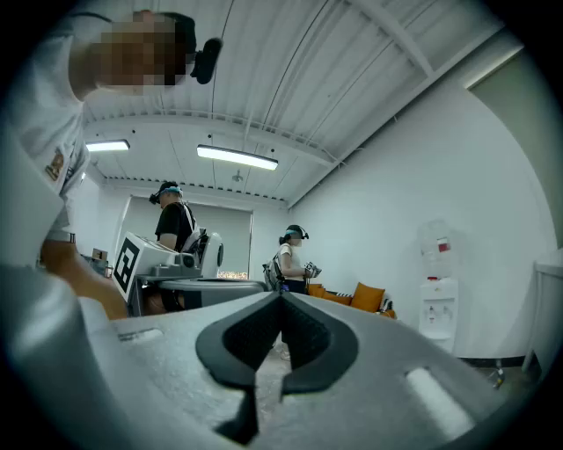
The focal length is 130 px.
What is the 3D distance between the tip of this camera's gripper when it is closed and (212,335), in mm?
67

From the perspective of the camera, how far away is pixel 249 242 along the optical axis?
3.294m

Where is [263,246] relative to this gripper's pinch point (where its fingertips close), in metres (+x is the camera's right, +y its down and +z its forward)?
(-0.493, 0.516, 3.205)

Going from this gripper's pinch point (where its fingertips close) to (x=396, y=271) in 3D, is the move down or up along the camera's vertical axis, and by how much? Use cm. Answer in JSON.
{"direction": "down", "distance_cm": 44.7}

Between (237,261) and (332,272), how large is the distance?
2179 millimetres

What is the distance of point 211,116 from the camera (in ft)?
4.558

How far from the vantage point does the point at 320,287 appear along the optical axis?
2.114 metres

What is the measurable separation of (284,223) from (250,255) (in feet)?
4.098

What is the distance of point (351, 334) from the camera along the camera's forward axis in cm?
4.6

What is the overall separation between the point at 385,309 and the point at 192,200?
4.142 metres

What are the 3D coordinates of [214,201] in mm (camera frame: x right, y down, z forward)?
(-1746, -570, 3112)

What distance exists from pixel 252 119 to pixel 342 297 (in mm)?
2728

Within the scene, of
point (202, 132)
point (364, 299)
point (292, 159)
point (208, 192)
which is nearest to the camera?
point (364, 299)

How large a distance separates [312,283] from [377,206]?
1.822 metres

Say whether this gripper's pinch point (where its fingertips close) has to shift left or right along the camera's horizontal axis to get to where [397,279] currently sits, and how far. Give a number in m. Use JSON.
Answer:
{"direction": "right", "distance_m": 1.206}

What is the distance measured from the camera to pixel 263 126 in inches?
63.78

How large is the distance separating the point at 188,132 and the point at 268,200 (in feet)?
7.862

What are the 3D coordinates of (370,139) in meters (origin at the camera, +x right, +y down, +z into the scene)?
(1.278, -1.242, 1.531)

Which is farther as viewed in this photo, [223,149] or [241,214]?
[241,214]

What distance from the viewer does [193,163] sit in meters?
2.189

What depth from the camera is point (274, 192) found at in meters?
3.294

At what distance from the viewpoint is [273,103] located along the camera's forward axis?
51.36 inches

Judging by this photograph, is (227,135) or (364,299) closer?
(364,299)

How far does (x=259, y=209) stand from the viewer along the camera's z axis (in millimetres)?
3520

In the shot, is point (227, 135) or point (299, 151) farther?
point (299, 151)

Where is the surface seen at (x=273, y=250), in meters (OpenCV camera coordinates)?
(-0.257, 0.687, 3.345)

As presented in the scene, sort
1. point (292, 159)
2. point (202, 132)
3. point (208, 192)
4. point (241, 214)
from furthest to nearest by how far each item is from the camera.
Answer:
point (241, 214)
point (208, 192)
point (292, 159)
point (202, 132)
